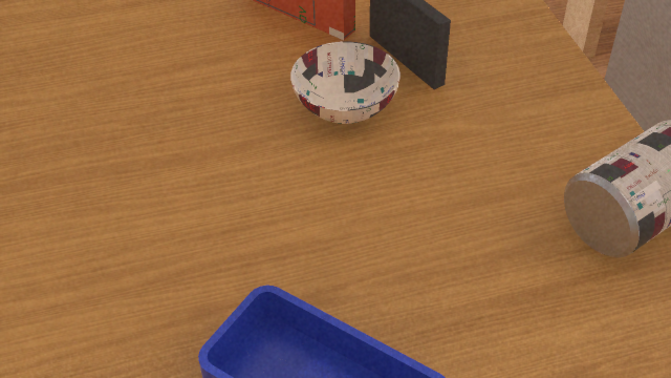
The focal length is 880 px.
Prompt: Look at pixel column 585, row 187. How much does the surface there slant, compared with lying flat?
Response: 90°

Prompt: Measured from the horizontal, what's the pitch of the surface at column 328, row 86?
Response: 41°

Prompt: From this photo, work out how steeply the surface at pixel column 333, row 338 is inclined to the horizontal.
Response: 90°

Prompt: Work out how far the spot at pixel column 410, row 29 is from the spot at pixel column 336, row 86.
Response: 3.5 in

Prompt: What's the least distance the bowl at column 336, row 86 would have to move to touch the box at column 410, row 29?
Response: 1.4 in

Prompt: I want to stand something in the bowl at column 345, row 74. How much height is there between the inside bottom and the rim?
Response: 1.5 in

